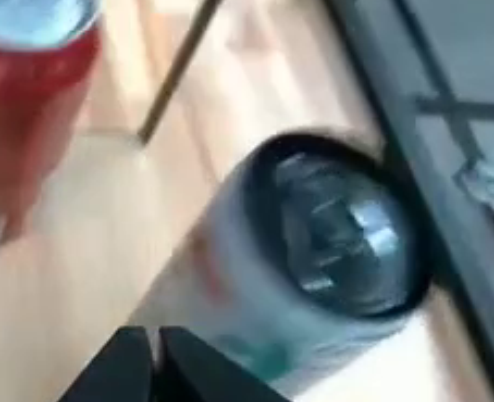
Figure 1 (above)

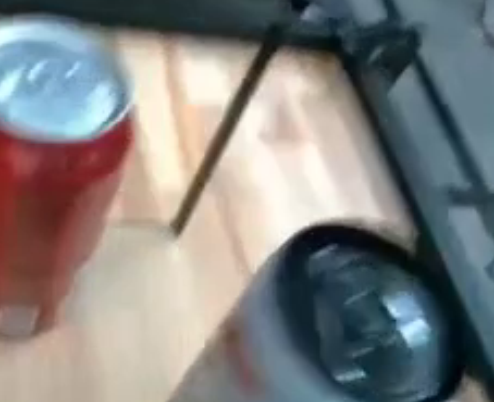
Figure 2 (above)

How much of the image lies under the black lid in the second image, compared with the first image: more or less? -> Less.
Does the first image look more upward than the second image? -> No.
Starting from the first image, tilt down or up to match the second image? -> Up.
